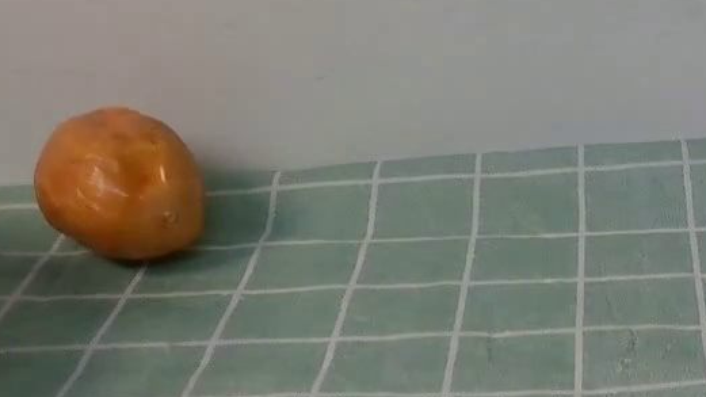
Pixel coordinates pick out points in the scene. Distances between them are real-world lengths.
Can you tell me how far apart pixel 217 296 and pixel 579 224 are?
0.505 feet

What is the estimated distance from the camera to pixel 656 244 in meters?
0.495

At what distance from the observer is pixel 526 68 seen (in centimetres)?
56.0

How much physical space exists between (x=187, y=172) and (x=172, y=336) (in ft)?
0.266

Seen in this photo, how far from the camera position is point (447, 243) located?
1.718 feet

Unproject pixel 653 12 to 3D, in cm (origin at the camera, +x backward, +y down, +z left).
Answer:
(-53.8, -8.2, -13.1)

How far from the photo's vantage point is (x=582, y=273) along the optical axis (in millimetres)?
485

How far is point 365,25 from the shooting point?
1.848 feet

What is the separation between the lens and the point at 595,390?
16.24 inches

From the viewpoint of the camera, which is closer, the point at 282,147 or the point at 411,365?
the point at 411,365

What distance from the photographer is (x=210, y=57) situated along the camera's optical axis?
0.584 meters

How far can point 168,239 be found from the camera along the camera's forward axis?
53.4 cm

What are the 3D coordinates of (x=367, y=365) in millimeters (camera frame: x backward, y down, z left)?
(-454, 61, -5)

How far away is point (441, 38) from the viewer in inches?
22.06

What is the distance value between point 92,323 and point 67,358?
0.080 ft

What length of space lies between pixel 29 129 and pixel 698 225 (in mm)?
320

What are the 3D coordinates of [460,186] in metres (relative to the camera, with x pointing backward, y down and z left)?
(-0.567, -0.006, -0.049)

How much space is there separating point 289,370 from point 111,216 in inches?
4.46

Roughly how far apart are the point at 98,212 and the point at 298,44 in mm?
119

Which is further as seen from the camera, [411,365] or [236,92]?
[236,92]
